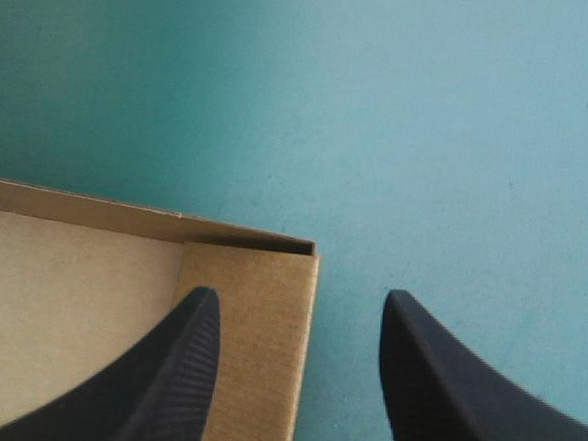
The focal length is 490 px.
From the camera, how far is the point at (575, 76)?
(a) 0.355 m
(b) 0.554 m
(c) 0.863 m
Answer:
(a)
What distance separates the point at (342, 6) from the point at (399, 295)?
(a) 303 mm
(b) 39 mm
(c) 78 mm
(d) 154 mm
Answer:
(a)
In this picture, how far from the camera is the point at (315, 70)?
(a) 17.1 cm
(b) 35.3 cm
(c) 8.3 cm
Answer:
(b)
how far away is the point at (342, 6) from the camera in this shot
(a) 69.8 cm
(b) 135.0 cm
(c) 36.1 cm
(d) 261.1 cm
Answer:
(c)
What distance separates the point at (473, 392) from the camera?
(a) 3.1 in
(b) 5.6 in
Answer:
(a)
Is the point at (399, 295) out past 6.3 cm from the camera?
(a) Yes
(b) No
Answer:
(a)
